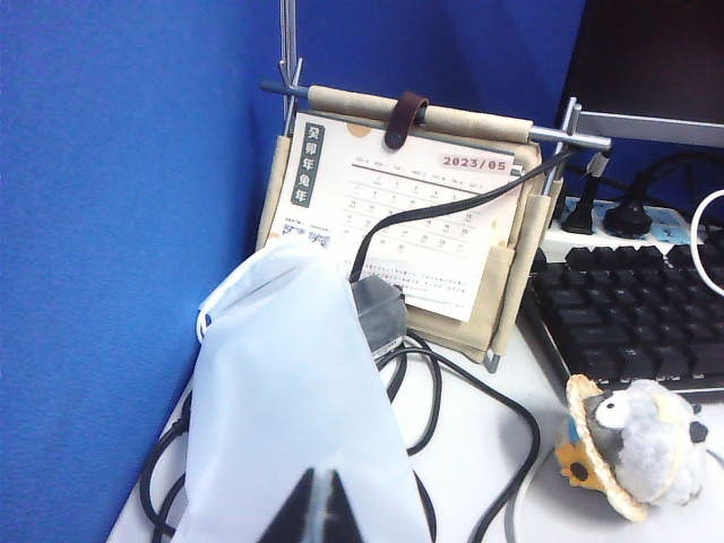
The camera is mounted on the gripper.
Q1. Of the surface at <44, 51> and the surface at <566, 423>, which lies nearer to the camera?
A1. the surface at <44, 51>

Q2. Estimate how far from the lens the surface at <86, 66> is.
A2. 20.0 cm

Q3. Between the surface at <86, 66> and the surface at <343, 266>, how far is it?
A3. 19.8 cm

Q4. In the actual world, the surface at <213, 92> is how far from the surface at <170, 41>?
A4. 6.2 cm

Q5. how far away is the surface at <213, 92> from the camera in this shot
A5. 32.5 cm

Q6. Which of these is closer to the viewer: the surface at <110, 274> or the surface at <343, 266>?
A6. the surface at <110, 274>

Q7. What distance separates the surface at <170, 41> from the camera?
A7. 26.3 cm

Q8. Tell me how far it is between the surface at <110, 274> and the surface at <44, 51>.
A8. 9.4 cm

